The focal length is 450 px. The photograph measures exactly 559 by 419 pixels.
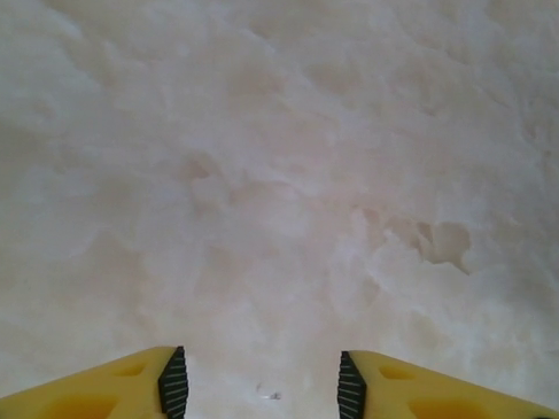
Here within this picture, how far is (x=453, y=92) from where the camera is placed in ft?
0.91

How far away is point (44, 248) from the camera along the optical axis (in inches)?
6.85

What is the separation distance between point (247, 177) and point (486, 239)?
156 mm

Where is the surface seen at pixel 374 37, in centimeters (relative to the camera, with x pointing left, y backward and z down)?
(-5.4, -25.7, -9.8)

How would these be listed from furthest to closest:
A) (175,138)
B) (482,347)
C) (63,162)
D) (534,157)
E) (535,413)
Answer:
(534,157) > (482,347) > (175,138) > (63,162) > (535,413)

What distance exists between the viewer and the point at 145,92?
19.8 centimetres

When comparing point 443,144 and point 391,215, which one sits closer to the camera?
point 391,215

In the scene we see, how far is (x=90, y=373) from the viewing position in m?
0.08

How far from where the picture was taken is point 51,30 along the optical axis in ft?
0.60

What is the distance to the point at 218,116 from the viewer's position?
0.694 ft

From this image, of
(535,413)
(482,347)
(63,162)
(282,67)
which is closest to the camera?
(535,413)

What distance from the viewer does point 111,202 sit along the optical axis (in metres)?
0.19

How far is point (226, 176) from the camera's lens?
0.21m

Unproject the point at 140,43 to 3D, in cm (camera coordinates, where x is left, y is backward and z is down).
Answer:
(6.3, -20.0, -7.5)

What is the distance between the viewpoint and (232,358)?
0.661 ft

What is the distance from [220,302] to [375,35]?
0.563 ft

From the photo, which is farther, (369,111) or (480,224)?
(480,224)

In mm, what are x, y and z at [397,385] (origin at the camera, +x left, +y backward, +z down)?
(-19, -74, 29)

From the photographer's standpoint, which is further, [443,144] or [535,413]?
[443,144]

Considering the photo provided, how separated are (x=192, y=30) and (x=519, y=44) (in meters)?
0.23

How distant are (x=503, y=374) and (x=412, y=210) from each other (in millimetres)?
113

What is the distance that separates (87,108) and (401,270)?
0.17 metres

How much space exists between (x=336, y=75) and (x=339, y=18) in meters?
0.03
